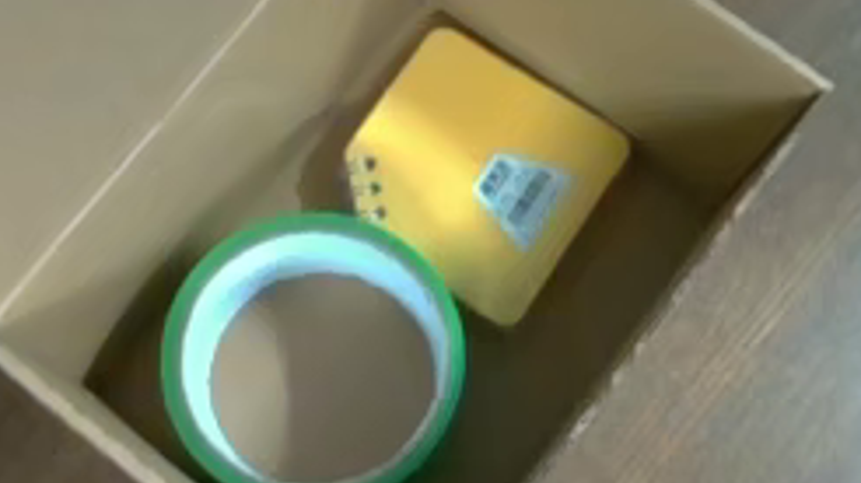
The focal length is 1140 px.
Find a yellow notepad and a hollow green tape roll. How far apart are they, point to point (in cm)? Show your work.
Yellow notepad: at (484, 159), depth: about 38.1 cm
Hollow green tape roll: at (299, 246), depth: about 34.3 cm
Difference in the image plane: about 6.8 cm
Depth difference = 38.1 - 34.3 = 3.8 cm
Straight-line distance = sqrt(difference in the image plane^2 + depth difference^2) = sqrt(6.8^2 + 3.8^2) = 7.8 cm
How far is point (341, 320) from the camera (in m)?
0.39
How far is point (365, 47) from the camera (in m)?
0.39
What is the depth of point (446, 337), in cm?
33.7
